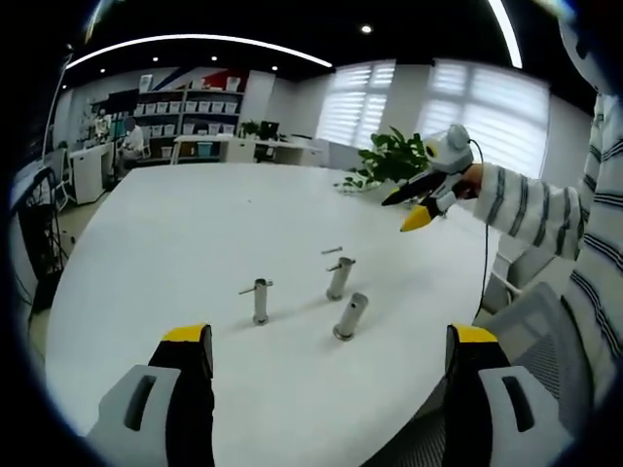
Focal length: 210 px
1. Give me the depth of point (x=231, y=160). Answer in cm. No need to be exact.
253 cm
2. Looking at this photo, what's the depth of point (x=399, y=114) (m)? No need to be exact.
2.52 m
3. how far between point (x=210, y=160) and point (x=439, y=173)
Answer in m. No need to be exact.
5.02 m
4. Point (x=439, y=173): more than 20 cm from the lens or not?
Yes
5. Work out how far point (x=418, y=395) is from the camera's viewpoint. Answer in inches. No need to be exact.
7 in
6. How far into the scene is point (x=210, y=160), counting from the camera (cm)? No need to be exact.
405 cm
